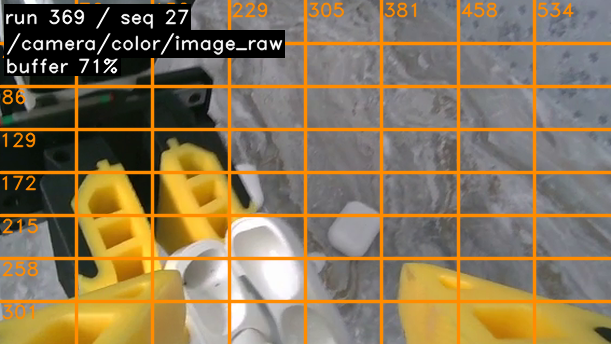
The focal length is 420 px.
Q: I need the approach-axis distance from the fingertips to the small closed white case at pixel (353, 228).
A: 28.4 cm
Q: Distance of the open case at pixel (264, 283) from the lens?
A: 13.3 cm
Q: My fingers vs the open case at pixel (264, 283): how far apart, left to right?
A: 0.8 cm left
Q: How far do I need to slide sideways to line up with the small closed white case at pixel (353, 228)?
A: 7.0 cm right
